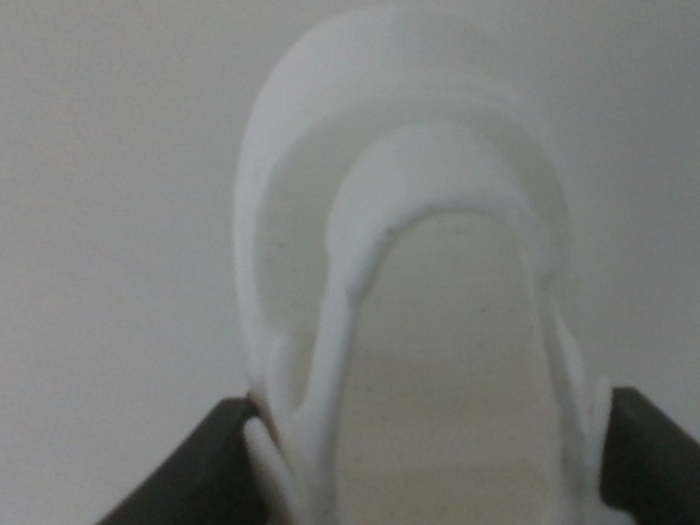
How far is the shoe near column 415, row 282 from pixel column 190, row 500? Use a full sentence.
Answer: The straight-line distance between the shoe near column 415, row 282 and pixel column 190, row 500 is 6.1 centimeters.
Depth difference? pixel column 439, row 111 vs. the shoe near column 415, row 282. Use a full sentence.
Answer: Subtracting the depth of the shoe near column 415, row 282 from that of pixel column 439, row 111 gives 4.1 centimeters.
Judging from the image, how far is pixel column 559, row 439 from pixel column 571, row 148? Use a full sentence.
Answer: Taking depth into account, pixel column 559, row 439 and pixel column 571, row 148 are 8.3 centimeters apart.
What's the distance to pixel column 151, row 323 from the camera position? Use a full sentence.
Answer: The distance between the lens and pixel column 151, row 323 is 19.5 centimeters.
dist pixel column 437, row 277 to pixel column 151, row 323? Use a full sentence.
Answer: A string stretched from pixel column 437, row 277 to pixel column 151, row 323 would measure 8.3 centimeters.
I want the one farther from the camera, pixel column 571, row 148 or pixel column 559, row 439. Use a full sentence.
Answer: Depth comparison of pixel column 571, row 148 and pixel column 559, row 439: the farther is pixel column 571, row 148.
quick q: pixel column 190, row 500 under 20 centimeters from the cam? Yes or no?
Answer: Yes.
